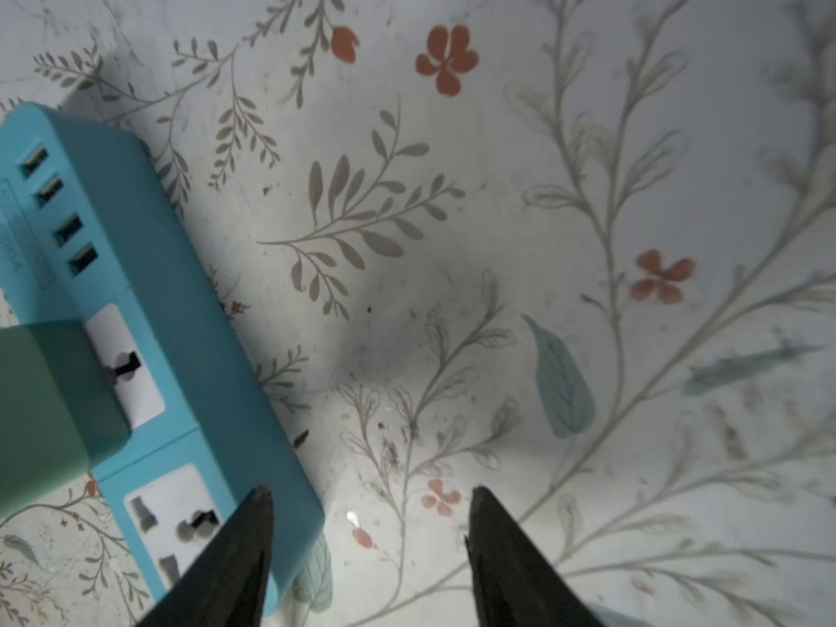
* **the blue power strip in-plane end effector correction:** left: 91 mm and up: 60 mm
* **the blue power strip distance along gripper axis:** 43 mm
